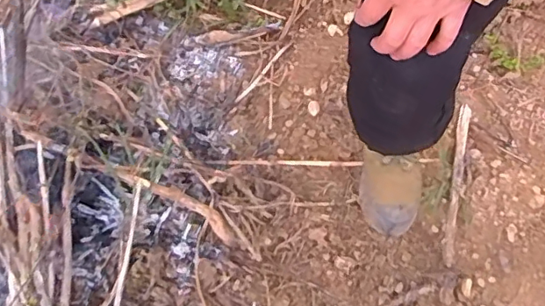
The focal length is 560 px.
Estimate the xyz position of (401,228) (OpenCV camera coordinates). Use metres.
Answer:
(0.188, 0.106, 0.812)

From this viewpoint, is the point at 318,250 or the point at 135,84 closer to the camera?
the point at 318,250

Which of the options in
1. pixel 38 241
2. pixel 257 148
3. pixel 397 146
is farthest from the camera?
pixel 257 148

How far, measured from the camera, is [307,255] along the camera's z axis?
0.875 metres

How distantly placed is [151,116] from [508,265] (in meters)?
0.612

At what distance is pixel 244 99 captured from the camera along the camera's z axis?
0.963m

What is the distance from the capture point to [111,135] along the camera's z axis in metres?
0.909

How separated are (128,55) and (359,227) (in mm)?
517

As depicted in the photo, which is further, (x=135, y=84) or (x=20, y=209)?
(x=135, y=84)

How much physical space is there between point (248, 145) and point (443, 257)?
35.2 centimetres

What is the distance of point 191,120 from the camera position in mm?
989

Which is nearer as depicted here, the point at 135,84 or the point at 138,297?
the point at 138,297

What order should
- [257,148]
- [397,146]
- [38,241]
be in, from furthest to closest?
[257,148]
[38,241]
[397,146]

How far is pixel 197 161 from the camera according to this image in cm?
89.7

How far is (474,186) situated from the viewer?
0.819 m

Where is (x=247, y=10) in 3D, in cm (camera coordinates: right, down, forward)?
(-4.5, -27.7, 106.1)

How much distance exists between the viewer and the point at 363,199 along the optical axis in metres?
0.825

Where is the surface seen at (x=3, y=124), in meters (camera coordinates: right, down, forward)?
(-0.415, -0.048, 0.911)

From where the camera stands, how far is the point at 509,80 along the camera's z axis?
2.879 ft

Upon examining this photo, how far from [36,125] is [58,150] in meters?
0.051

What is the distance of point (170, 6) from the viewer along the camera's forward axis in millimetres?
1069

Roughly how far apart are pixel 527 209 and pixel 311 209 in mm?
324

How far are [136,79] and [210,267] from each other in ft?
1.191
